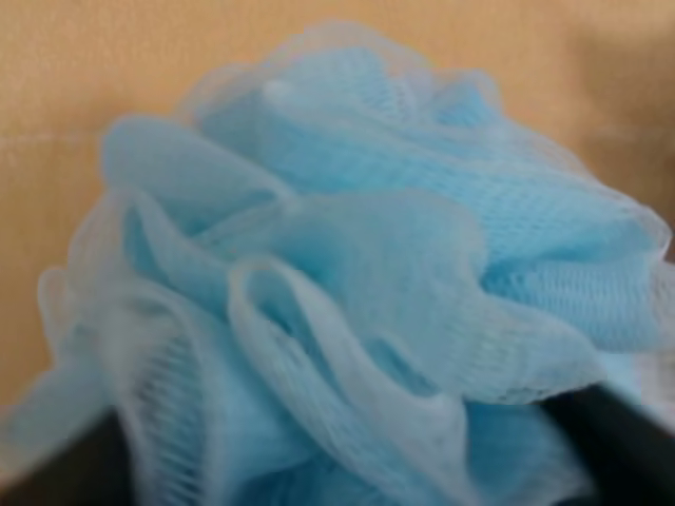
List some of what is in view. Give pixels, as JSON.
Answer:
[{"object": "pouf", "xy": [348, 264]}]

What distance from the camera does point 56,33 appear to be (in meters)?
0.22

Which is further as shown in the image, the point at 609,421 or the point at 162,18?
the point at 162,18

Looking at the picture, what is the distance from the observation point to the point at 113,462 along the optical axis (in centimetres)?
10.1

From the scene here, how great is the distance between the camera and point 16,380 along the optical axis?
0.609 feet

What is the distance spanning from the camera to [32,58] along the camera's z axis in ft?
0.70

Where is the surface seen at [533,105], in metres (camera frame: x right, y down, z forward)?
(0.070, -0.054, 0.236)

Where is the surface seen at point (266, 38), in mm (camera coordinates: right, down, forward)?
(-26, -76, 227)

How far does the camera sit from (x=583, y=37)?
24.8cm

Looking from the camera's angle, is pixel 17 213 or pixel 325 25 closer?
pixel 17 213

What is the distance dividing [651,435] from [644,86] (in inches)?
7.54

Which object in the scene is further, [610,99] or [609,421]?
[610,99]

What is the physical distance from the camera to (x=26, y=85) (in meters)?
0.21

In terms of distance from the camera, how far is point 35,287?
19.4 cm

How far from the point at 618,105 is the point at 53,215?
0.20 meters

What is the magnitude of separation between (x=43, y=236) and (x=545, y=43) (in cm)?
18.9

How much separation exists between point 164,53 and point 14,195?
0.07m

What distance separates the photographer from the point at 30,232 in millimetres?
197
